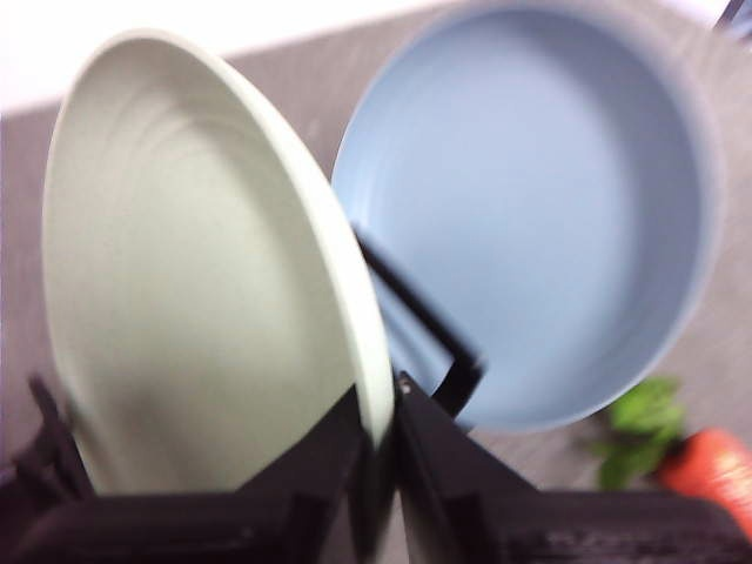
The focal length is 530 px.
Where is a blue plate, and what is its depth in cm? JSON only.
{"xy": [523, 167], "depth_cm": 26.5}
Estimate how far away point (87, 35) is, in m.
0.450
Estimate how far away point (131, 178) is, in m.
0.193
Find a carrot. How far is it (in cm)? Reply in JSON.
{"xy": [711, 467], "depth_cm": 27.5}
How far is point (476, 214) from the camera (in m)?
0.280
